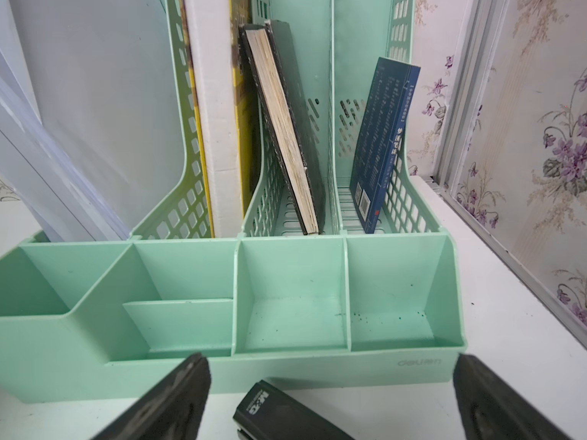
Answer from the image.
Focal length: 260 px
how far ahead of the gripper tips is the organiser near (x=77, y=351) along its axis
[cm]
Roughly 4.5 centimeters.
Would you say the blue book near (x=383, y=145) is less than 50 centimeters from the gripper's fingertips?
Yes
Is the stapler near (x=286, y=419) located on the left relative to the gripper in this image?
Yes
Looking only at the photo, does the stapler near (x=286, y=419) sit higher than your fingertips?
No.
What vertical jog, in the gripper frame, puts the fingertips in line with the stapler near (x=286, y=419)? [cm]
For the arm to point straight at the stapler near (x=286, y=419), its up/down shift in the tool frame is 7.3 centimeters down.
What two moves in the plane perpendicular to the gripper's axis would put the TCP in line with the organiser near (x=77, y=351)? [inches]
Aligning the claw with the organiser near (x=77, y=351) in the gripper frame takes 6.1 inches left and 2.0 inches down.
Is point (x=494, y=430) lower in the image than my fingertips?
Yes.
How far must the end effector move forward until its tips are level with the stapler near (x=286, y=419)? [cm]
The stapler near (x=286, y=419) is 2.2 centimeters ahead.
